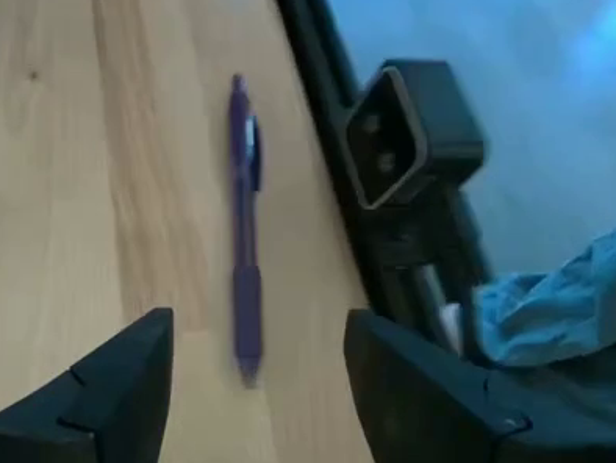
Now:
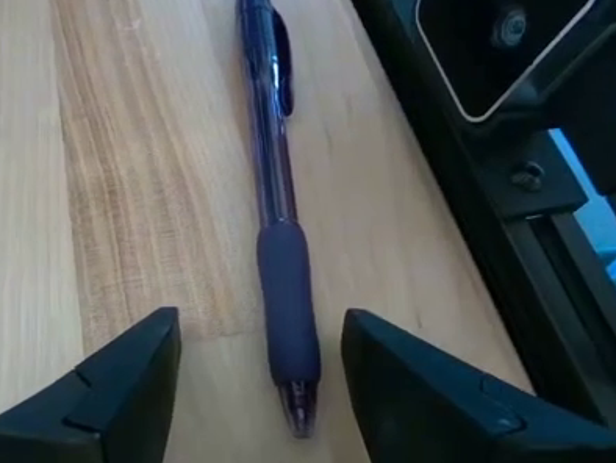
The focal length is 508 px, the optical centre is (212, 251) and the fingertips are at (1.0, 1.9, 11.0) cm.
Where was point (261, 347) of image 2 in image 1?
[230, 340]
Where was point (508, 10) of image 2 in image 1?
[386, 150]
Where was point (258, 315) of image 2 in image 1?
[230, 321]
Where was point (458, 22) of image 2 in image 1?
[363, 147]
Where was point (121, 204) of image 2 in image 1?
[148, 243]
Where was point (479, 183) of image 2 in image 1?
[369, 244]
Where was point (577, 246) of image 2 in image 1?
[423, 287]
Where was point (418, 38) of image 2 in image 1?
[344, 145]
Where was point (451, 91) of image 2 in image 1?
[359, 185]
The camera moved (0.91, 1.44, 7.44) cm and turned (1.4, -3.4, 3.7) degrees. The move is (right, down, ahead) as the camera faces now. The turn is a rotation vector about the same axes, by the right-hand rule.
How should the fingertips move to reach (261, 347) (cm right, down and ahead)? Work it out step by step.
Match in image 1: (230, 340)
Lens distortion: small
Without the rotation = (230, 340) rotated by (-1.4, 3.4, -3.7) degrees = (267, 351)
Disparity in x = 267 − 261 = 6 px, too small to triangulate
Depth by eye ≈ 11.0 cm
Right of the camera = (x − centre x) × depth / focal length = (261 − 212) × 11.0 / 508 = 1.1 cm
Down from the camera = (y − centre y) × depth / focal length = (347 − 251) × 11.0 / 508 = 2.1 cm
Offset = (right, down, depth) − fingertips = (1.1, 2.1, 11.0) − (1.0, 1.9, 11.0) = (0.1, 0.2, 0.0) cm
If I closed now, would that point be between the fingertips? yes
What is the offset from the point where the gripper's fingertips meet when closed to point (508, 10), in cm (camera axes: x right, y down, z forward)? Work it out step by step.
Match in image 1: (386, 150)
Lens distortion: small
Without the rotation = (386, 150) rotated by (-1.4, 3.4, -3.7) degrees = (413, 149)
Disparity in y = 149 − 10 = 139 px
Pixels from centre = 149 − 251 = -102 px
Depth = (focal length × move down − pixels from centre × move ahead) / disparity = (508 × 1.44 − (-102) × 7.44) / 139 = (731.52 − (-758.88)) / 139 = 1490.4 / 139 = 10.7 cm
Right of the camera = (x − centre x) × depth / focal length = (508 − 212) × 10.7 / 508 = 6.2 cm
Down from the camera = (y − centre y) × depth / focal length = (10 − 251) × 10.7 / 508 = -5.1 cm
Offset = (right, down, depth) − fingertips = (6.2, -5.1, 10.7) − (1.0, 1.9, 11.0) = (5.2, -7.0, -0.3) cm
If I closed now, would that point be between the fingertips? no
